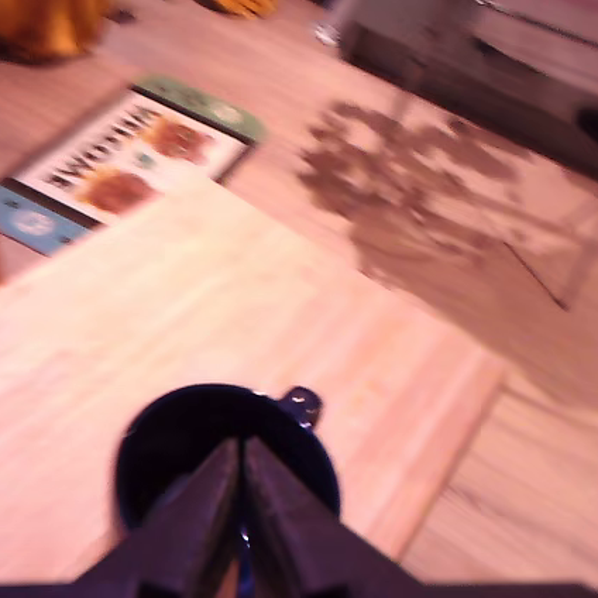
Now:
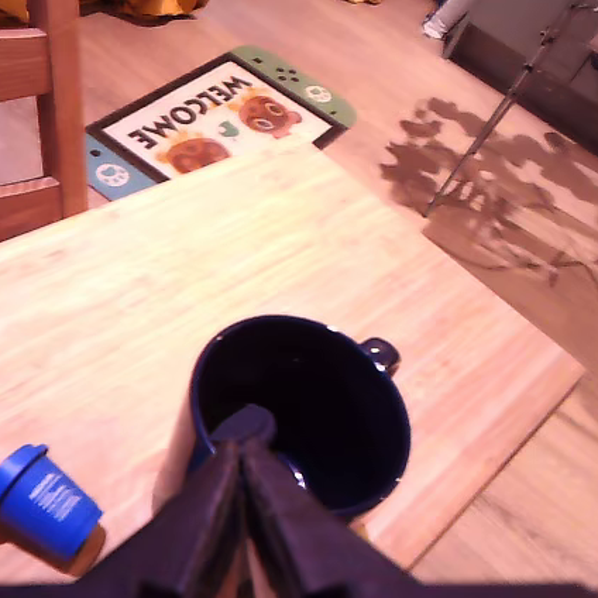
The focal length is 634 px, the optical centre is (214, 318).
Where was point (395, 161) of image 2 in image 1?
[312, 169]
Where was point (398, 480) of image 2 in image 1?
hidden
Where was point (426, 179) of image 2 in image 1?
[344, 183]
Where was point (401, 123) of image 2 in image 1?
[311, 131]
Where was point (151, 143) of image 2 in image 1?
[69, 185]
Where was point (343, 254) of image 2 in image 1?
[262, 291]
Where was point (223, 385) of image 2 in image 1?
[151, 464]
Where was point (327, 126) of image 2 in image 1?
[241, 144]
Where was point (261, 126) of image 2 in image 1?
[177, 153]
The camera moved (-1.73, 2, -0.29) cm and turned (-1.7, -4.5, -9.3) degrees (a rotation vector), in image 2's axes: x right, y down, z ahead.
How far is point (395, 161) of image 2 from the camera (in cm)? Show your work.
Match in image 1: (312, 169)
Lens distortion: small
Without the rotation = (312, 169) rotated by (1.7, 4.5, 9.3) degrees = (389, 169)
Shift in y = 169 - 161 = 8 px, too small to triangulate
Depth by eye: about 180.8 cm
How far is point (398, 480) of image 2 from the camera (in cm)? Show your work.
Match in image 1: hidden, so can't triangulate
Depth by eye: about 21.3 cm
